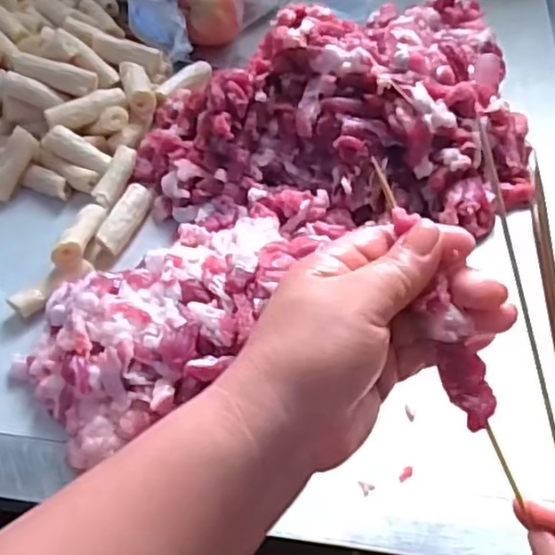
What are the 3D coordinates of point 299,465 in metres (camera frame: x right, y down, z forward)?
(0.009, 0.075, 0.260)

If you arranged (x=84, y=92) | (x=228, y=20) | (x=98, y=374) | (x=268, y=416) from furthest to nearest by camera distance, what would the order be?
(x=228, y=20), (x=84, y=92), (x=98, y=374), (x=268, y=416)

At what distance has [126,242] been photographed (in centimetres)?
48.6

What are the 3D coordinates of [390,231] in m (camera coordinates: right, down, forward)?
(0.053, -0.021, 0.303)

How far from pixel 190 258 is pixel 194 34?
0.296m

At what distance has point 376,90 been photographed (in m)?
0.464

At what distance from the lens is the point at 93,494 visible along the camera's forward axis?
0.239m

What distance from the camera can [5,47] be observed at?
1.821 ft

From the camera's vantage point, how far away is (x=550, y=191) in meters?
0.503

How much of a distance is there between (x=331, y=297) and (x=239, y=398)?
55mm

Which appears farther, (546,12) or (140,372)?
(546,12)

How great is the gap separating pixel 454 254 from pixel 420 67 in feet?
0.775

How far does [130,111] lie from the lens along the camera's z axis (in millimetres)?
551

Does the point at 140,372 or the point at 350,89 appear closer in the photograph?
the point at 140,372

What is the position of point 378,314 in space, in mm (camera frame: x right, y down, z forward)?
(41, 15, 264)

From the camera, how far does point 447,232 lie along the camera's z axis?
28.9 centimetres

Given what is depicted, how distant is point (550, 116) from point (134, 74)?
36.0 centimetres

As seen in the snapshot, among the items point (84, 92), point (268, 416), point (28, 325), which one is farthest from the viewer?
point (84, 92)

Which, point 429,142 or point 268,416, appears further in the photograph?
point 429,142

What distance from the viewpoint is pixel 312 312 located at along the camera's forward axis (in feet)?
0.847

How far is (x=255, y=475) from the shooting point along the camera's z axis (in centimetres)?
24.4

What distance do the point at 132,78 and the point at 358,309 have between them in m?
0.392
